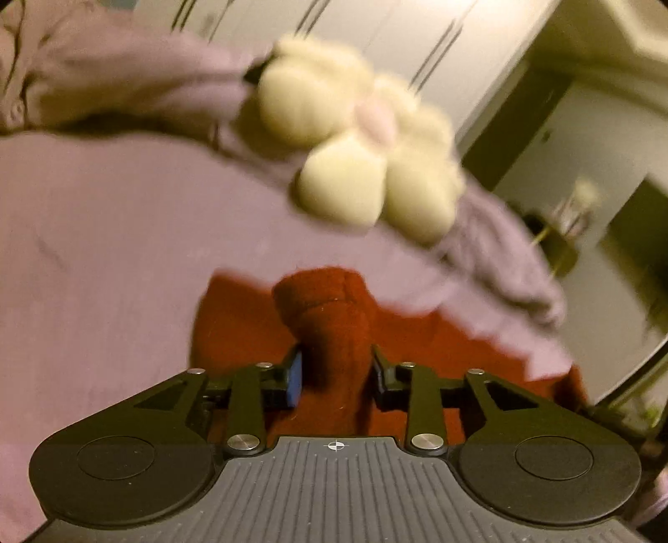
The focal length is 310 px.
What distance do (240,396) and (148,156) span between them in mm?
451

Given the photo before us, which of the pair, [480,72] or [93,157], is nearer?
[93,157]

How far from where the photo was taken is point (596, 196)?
1.552m

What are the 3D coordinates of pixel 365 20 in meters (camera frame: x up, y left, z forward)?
(1.563, -0.188, 1.426)

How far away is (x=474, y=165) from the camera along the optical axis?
334.5 cm

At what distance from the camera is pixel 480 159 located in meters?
3.276

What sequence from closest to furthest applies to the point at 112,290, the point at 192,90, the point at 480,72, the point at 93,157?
the point at 112,290 < the point at 93,157 < the point at 192,90 < the point at 480,72

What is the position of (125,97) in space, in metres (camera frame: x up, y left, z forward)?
(0.284, 0.334, 0.351)

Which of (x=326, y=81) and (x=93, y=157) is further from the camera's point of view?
(x=326, y=81)

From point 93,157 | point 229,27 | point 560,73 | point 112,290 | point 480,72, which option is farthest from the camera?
point 560,73

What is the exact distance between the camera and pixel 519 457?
0.162 feet

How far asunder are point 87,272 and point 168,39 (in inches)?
16.25

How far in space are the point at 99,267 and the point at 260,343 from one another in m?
0.171

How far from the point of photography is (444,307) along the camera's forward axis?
47.6 cm

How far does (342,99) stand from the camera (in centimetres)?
53.9

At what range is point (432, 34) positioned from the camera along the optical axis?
1.463 meters

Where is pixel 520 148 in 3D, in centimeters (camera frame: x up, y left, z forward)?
(135.6, -196.0, 267.4)

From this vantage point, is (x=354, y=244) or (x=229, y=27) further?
(x=229, y=27)

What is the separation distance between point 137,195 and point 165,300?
0.168 meters

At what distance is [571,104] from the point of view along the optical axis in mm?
2042

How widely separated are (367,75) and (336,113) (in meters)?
0.248

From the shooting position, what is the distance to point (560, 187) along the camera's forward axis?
208.6 cm

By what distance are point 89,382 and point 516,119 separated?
3.964 metres
